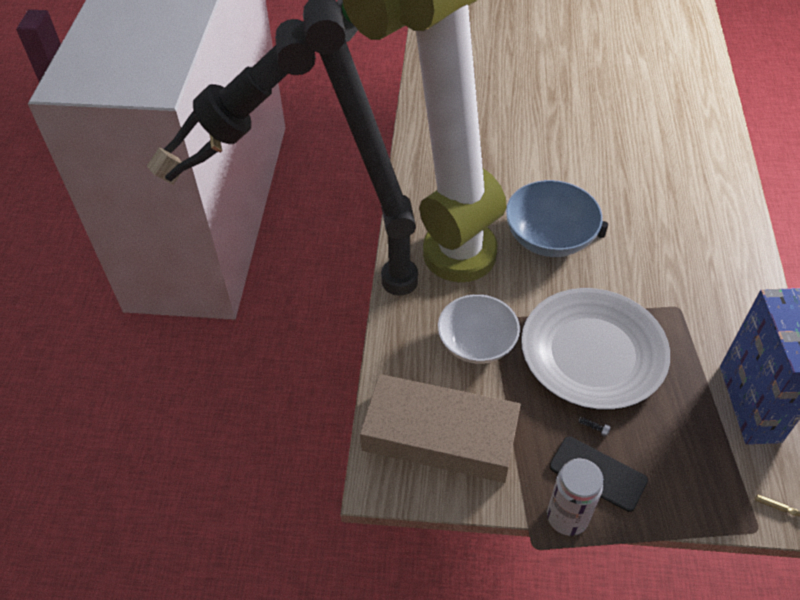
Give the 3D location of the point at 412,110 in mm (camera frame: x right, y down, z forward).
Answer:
(28, -423, 1851)

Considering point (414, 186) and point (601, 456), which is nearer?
point (601, 456)

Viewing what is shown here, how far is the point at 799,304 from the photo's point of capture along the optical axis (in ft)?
4.064

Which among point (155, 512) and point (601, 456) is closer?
point (601, 456)

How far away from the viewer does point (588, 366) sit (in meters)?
1.423

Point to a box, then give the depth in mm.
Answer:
(766, 367), 1247 mm

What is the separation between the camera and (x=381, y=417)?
1308mm

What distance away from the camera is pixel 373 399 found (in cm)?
132.9

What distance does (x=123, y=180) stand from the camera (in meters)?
1.880

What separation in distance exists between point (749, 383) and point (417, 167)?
0.785 metres

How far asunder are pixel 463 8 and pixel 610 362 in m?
0.636

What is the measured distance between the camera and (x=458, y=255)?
1.526 metres

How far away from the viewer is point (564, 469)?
1.162m

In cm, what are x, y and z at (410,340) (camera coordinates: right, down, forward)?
(1.9, 7.2, 146.7)

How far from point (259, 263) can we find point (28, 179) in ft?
2.785

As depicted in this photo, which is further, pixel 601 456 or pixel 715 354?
pixel 715 354

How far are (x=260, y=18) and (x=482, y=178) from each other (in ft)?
3.977

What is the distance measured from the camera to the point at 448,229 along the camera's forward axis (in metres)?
1.449
